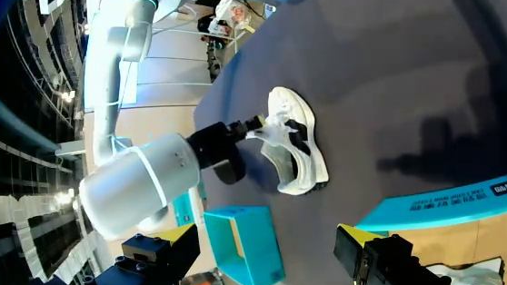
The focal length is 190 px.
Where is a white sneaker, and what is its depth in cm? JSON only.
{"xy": [290, 148], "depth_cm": 41.9}
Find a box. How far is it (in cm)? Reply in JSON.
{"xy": [242, 232], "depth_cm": 57.8}
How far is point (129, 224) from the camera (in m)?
0.203
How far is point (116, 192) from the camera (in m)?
0.184
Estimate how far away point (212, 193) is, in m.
1.106
